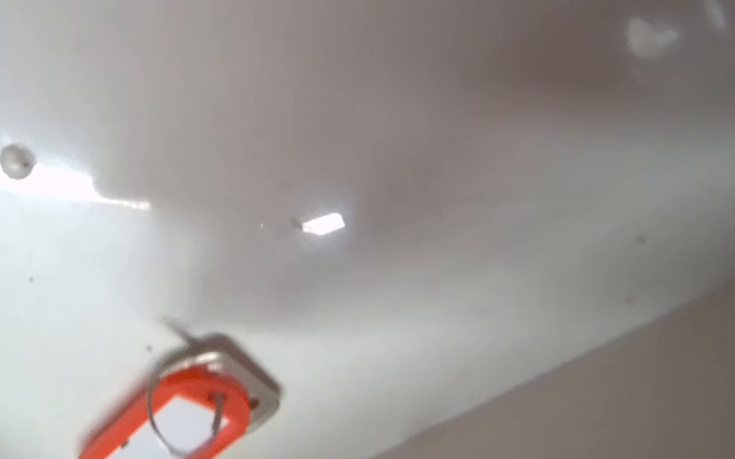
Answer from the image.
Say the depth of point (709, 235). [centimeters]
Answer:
Roughly 12.4 cm from the viewpoint.
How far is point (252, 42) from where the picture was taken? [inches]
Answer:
Its depth is about 3.3 in.
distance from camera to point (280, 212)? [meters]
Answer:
It's roughly 0.103 m from the lens.
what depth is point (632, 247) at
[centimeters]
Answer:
Estimated at 12.3 cm.
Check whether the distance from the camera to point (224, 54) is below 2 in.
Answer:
No
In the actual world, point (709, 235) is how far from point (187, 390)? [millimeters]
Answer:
97 mm
